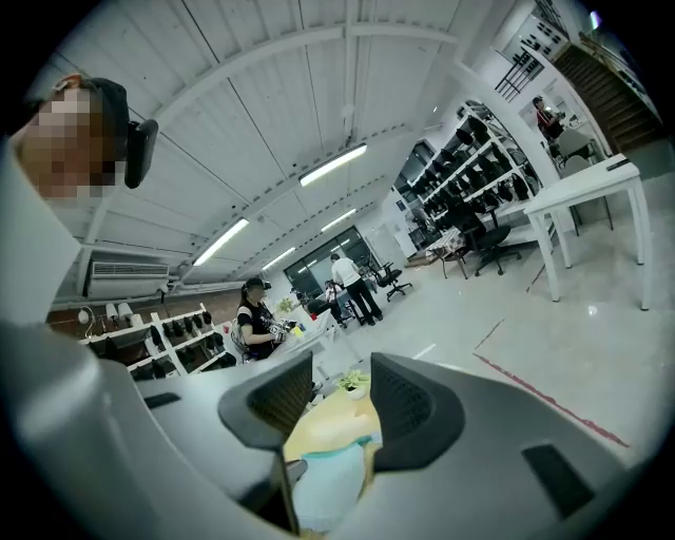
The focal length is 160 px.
(1) How far from the camera would you say the surface at (436, 287) is? Answer in meters. Answer in JSON.
Solution: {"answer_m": 2.53}
(2) how far away is the surface at (245, 290) from the surface at (368, 210)
Answer in meters. Answer in JSON.
Solution: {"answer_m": 4.33}
(3) Is the surface at (368, 210) less than 6 meters away from where the picture was taken? Answer in JSON.
Solution: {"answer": true}
(4) does the surface at (408, 325) sit further than 0.83 meters away from the lens
Answer in JSON.
Solution: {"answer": true}
